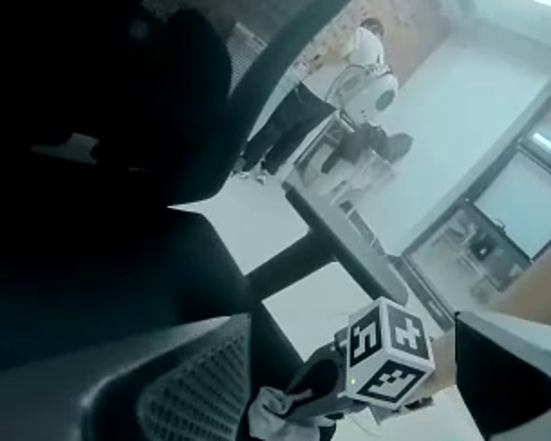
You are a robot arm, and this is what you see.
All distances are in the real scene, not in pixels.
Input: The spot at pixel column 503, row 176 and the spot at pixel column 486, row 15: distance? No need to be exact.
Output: Approx. 181 cm
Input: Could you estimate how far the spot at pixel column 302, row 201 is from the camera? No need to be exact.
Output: Approx. 41 cm
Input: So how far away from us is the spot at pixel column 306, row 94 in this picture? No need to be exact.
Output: Approx. 178 cm
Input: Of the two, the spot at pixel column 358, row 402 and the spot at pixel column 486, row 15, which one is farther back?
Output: The spot at pixel column 486, row 15
